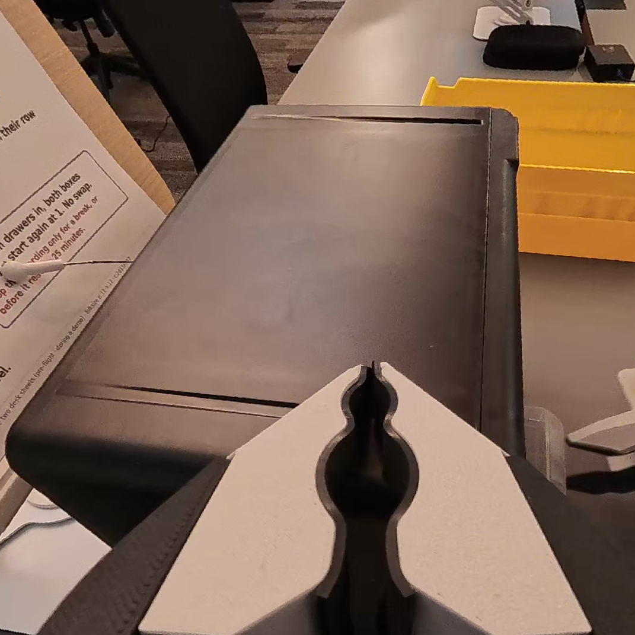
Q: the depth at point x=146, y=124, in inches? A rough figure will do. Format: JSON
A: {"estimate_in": 109}
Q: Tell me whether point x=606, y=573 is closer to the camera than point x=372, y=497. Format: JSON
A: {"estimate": true}
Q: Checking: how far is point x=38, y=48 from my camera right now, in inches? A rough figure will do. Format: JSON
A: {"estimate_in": 13}
